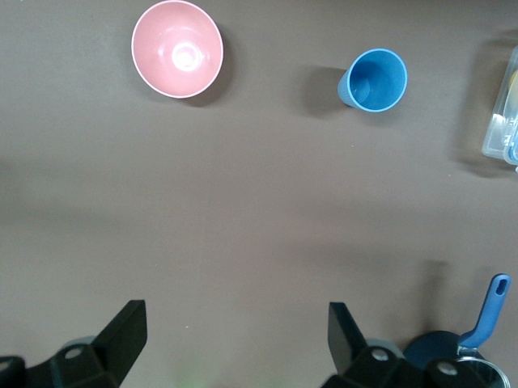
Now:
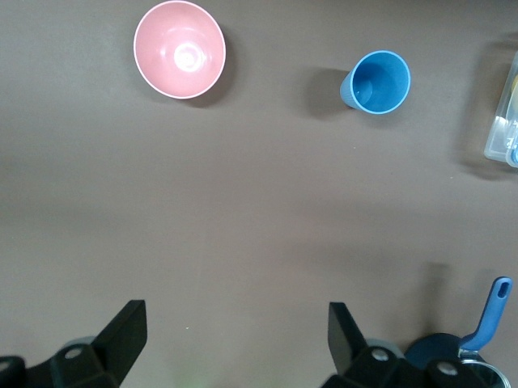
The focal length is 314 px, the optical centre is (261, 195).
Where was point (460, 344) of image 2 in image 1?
[459, 342]
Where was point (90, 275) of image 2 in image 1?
[89, 274]
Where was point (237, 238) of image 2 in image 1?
[236, 236]
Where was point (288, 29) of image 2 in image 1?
[285, 28]
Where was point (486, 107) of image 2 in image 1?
[483, 105]
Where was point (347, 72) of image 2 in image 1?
[344, 70]
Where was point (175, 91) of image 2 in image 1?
[173, 91]
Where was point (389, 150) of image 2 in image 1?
[387, 148]
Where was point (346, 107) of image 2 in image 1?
[344, 106]
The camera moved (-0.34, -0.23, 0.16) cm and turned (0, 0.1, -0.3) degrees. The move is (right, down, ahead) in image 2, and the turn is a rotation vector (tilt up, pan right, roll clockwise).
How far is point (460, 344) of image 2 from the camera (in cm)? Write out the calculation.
Match in image 1: (459, 342)
Lens distortion: small
Without the rotation = (459, 342) rotated by (0, -0.1, 0.3) degrees = (457, 343)
Disparity in x = 457 - 460 = -3 px, too small to triangulate
Estimated depth ≈ 56.4 cm
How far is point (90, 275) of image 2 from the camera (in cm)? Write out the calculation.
Match in image 1: (89, 274)
Lens distortion: small
Without the rotation = (89, 274) rotated by (0, -0.1, 0.3) degrees = (88, 273)
Disparity in x = 88 - 90 = -2 px, too small to triangulate
Estimated depth ≈ 59.7 cm
